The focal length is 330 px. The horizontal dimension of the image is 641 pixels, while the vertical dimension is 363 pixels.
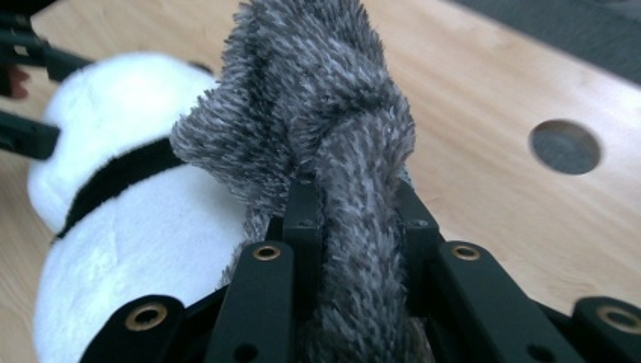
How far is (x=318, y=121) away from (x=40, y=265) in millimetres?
293

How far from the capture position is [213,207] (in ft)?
0.429

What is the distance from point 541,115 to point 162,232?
0.287 metres

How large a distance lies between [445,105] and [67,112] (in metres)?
0.268

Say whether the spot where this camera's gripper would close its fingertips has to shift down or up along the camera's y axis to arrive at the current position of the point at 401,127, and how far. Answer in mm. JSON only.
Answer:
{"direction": "up", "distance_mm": 21}

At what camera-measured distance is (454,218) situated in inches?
9.31

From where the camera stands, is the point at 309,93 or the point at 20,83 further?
the point at 20,83

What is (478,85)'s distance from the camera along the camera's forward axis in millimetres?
285

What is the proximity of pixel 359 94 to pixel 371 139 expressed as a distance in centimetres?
1.3

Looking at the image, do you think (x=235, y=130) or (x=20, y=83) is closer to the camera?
(x=235, y=130)

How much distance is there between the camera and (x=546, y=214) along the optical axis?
23.0cm

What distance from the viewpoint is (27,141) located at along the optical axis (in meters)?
0.174

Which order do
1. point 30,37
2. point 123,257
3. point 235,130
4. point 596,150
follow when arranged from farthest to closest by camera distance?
point 596,150 > point 30,37 > point 123,257 > point 235,130

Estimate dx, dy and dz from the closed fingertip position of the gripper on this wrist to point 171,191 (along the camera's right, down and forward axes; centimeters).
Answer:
(-7.4, -0.2, 3.2)

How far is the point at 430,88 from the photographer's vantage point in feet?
0.948

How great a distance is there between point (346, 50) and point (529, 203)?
21.1cm

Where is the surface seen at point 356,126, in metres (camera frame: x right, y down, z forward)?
(0.009, -0.014, 0.085)

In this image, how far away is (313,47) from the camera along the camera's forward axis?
8.9cm

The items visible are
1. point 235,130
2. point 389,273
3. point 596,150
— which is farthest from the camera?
point 596,150

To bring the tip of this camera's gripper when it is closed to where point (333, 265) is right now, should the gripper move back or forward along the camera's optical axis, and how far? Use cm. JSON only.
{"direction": "back", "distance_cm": 3.8}

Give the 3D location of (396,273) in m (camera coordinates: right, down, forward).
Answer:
(0.017, 0.021, 0.073)

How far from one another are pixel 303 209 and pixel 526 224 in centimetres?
21.2

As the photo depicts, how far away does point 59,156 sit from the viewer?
0.574 ft

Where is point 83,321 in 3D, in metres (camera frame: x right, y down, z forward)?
(-0.085, 0.051, 0.118)

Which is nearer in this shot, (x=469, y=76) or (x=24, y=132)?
(x=24, y=132)

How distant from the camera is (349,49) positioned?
0.294 ft

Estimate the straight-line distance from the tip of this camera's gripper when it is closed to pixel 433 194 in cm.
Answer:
15.4
